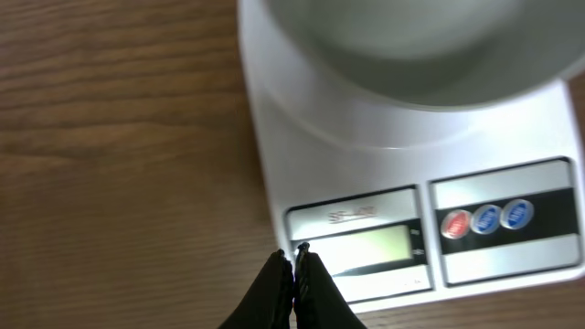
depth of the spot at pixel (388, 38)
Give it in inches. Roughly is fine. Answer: 5in.
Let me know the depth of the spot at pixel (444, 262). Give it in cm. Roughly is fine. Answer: 15cm.
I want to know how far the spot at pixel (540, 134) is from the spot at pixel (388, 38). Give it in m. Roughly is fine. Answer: 0.09m.
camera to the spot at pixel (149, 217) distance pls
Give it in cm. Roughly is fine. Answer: 18cm.
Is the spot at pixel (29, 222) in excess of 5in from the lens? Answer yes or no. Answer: Yes.
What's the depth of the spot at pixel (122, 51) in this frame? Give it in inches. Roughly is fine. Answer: 7in.
